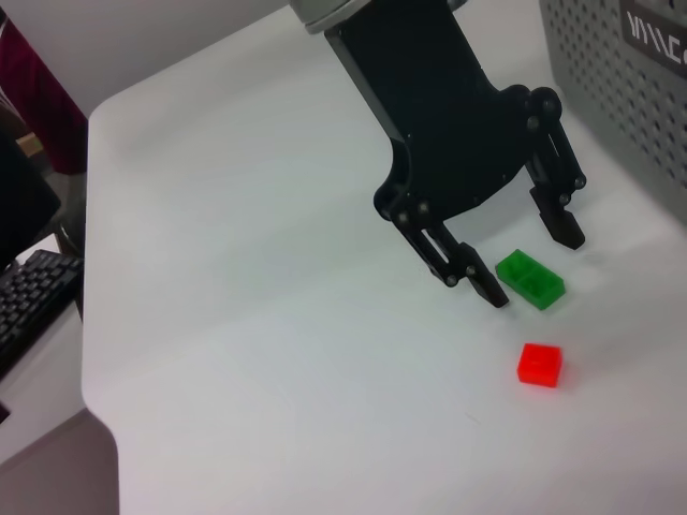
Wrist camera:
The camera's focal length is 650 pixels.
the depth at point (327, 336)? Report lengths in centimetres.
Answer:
34.9
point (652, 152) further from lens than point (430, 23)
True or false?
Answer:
True
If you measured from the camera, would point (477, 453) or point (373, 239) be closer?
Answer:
point (477, 453)
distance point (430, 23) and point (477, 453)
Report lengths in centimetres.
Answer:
17.4
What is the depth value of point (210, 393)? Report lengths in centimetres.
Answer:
35.4
